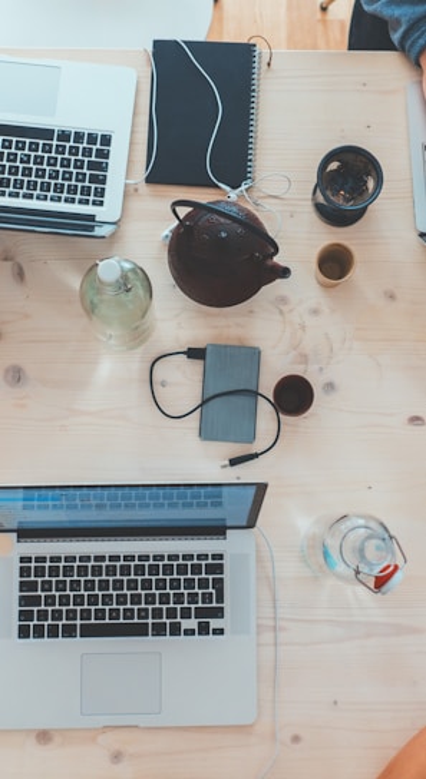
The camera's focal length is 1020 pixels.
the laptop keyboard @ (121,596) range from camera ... 1.311 m
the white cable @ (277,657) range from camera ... 1.305 m
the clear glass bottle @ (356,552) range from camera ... 1.314 m
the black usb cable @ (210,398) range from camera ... 1.344 m
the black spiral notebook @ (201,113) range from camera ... 1.407 m
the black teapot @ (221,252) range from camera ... 1.218 m
